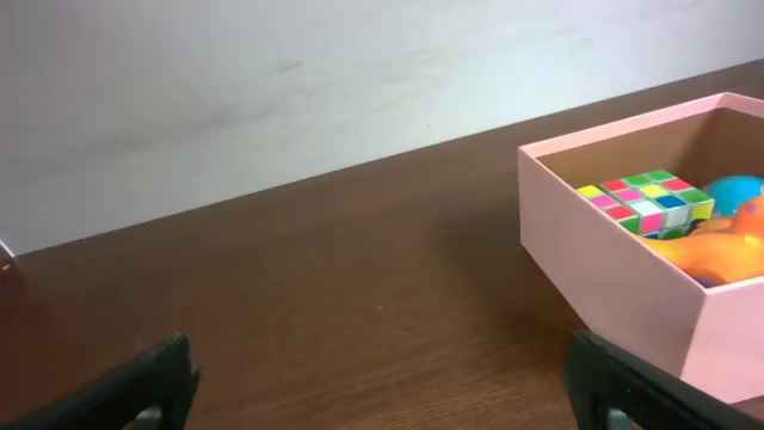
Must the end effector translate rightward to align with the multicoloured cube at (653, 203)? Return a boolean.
true

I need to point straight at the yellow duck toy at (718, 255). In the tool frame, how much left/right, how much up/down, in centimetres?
17.7 centimetres to the right; 3.5 centimetres down

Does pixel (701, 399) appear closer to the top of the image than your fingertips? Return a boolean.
false

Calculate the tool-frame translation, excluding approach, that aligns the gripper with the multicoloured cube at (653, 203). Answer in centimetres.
20.8 centimetres to the right; 4.9 centimetres down

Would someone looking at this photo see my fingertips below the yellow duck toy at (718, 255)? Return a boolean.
true

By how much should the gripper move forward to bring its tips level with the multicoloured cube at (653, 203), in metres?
approximately 0.199 metres

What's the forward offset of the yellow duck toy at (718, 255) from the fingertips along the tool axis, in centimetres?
approximately 10.2 centimetres

